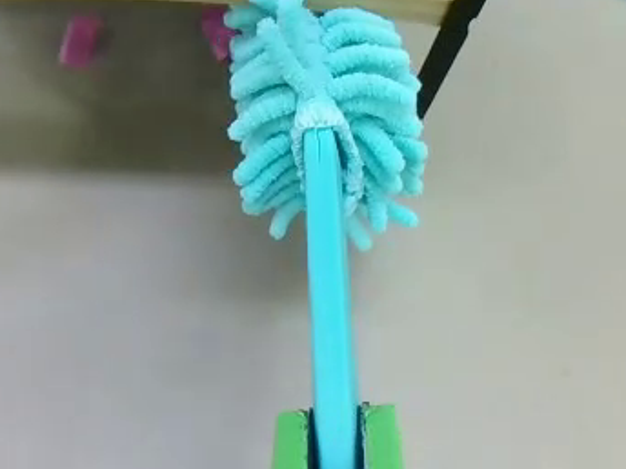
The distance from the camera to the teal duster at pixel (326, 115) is 0.193 m.
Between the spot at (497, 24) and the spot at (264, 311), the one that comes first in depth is the spot at (264, 311).
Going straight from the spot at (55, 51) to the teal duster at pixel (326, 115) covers 0.252 m.
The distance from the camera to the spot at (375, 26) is 0.206 m.
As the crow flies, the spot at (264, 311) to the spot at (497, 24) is 0.274 m.
